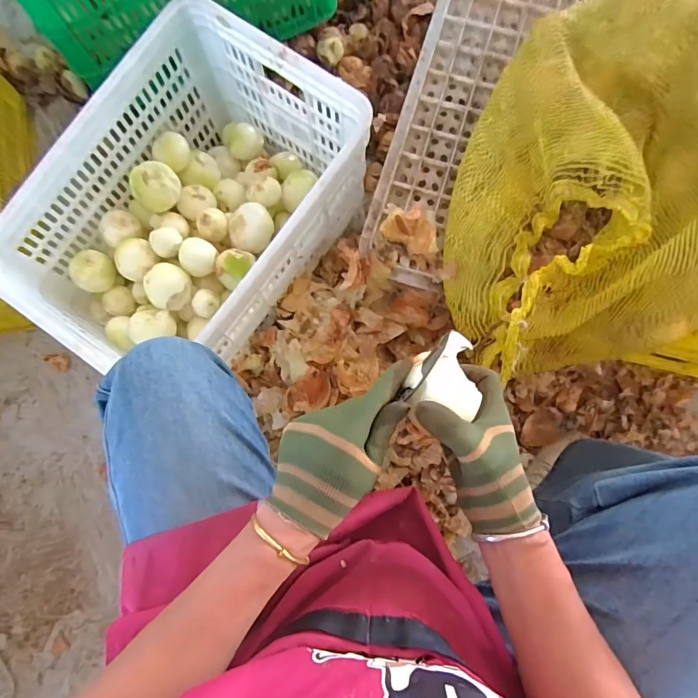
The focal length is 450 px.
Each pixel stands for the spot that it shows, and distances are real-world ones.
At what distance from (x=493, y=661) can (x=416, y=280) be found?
437 millimetres

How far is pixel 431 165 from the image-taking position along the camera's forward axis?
63.8 centimetres

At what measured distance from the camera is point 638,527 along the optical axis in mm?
372

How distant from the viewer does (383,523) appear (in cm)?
55.8

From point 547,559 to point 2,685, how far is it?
956 mm

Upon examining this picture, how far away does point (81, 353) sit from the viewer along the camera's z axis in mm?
587

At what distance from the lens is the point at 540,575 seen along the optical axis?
1.117 ft

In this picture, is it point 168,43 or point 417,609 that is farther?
point 168,43

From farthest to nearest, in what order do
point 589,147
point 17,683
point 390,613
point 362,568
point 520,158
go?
point 17,683, point 520,158, point 589,147, point 362,568, point 390,613

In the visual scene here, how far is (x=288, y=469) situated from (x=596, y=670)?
278mm

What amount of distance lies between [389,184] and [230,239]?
29.9 cm

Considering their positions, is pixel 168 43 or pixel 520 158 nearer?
pixel 520 158

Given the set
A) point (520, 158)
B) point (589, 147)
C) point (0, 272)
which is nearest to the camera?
point (589, 147)

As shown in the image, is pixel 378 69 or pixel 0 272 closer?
pixel 0 272

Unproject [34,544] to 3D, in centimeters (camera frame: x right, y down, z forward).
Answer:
(-61.0, 37.8, 81.5)

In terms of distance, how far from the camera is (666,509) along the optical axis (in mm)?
362

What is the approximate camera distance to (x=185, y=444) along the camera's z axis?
44.6 cm

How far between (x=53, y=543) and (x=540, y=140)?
3.384 feet

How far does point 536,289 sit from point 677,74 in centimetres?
26.5

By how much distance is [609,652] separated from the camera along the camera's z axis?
0.331m

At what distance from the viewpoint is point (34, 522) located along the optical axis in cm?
81.4

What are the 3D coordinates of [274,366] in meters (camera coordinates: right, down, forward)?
(-0.119, 0.030, 0.712)

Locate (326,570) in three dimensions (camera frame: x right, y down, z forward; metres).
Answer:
(-0.023, 0.222, 0.429)
